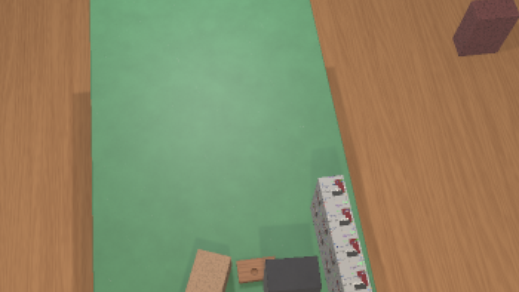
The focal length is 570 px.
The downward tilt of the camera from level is 61 degrees.
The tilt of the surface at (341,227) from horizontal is 0 degrees.
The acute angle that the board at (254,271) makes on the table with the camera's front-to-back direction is 79 degrees.
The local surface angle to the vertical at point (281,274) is 90 degrees.
